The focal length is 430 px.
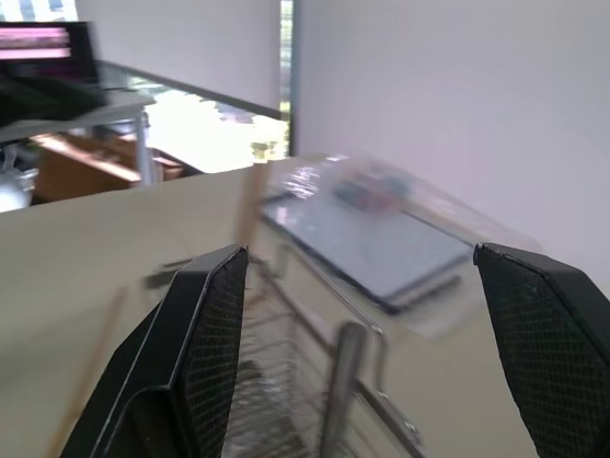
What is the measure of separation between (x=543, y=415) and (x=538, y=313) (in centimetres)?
1.7

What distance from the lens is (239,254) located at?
94mm

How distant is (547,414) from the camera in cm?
7.3

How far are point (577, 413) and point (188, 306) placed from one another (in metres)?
0.062

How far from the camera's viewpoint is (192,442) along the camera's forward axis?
0.208ft

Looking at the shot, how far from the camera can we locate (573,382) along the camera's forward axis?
6.6 cm

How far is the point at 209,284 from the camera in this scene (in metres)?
0.074

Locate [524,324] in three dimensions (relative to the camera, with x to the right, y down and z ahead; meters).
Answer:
(0.041, 0.018, 0.080)

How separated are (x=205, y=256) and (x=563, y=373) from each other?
0.067 m

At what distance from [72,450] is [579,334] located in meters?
0.072

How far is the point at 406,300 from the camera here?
49.5 cm

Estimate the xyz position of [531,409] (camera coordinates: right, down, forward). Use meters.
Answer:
(0.041, 0.032, 0.077)

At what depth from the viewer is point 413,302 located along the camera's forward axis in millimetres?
494

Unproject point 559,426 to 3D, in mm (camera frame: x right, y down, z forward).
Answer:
(41, 32, 70)

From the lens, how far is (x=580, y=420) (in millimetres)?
65

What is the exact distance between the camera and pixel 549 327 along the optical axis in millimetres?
72
